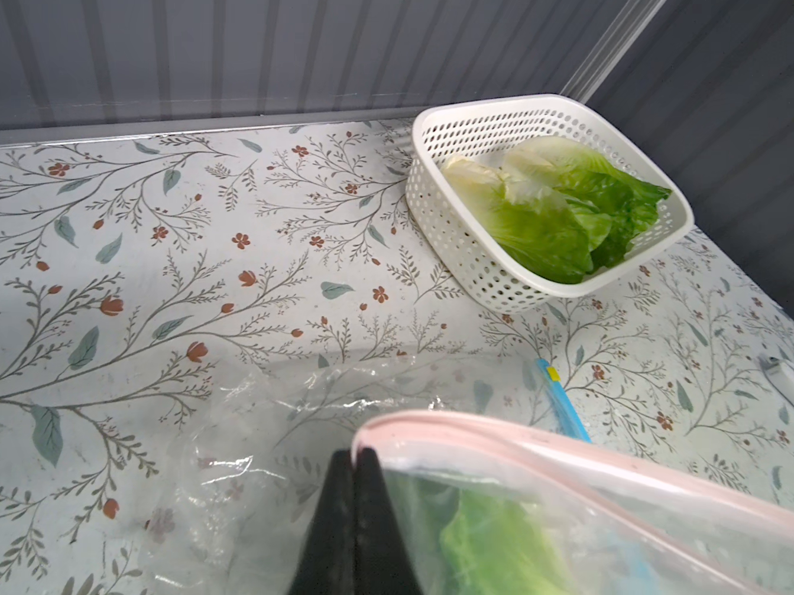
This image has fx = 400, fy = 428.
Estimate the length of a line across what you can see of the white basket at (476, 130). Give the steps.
Physical span ≈ 25.0 cm
Edge pixels: (479, 101), (601, 287)
Span in the image = sqrt((601 - 479)^2 + (287 - 101)^2) = 222 px
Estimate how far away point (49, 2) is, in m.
0.333
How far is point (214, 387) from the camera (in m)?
0.296
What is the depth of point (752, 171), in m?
0.608
